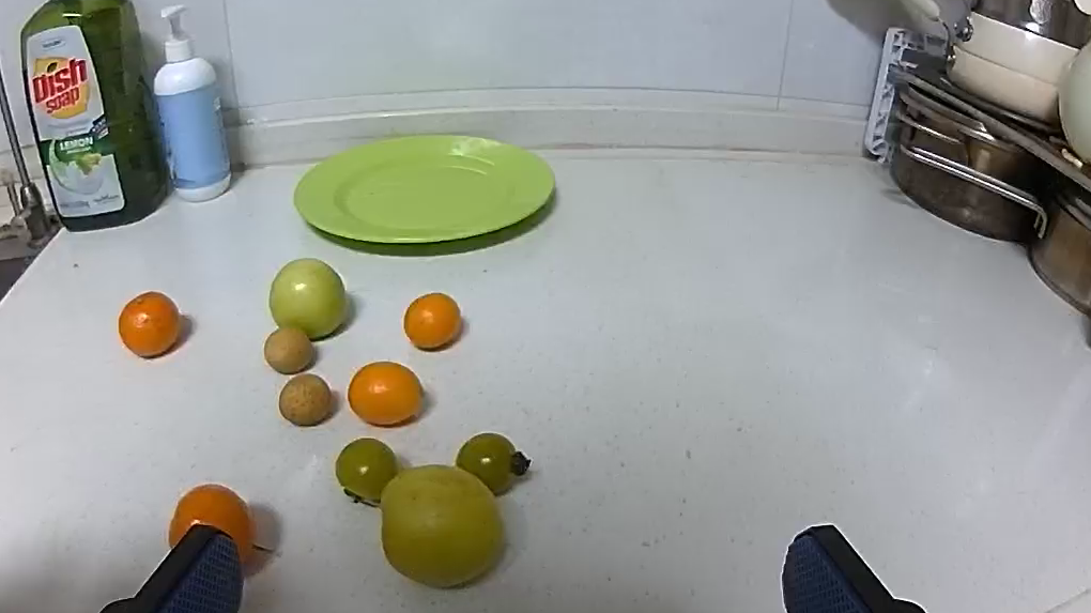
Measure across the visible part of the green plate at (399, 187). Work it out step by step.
Physical size ≈ 22.1 cm
Edges: (294, 194), (554, 184)
Size in the image = sqrt((554 - 294)^2 + (194 - 184)^2) = 260 px
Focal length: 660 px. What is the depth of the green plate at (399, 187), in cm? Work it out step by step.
Distance = focal length * physical size / size in the image = 660 * 22.1 / 260 = 56.1 cm
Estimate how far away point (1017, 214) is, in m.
0.521
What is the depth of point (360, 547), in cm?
27.6
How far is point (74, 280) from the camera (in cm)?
45.9
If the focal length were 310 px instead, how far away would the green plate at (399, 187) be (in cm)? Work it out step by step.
Distance = focal length * physical size / size in the image = 310 * 22.1 / 260 = 26.4 cm
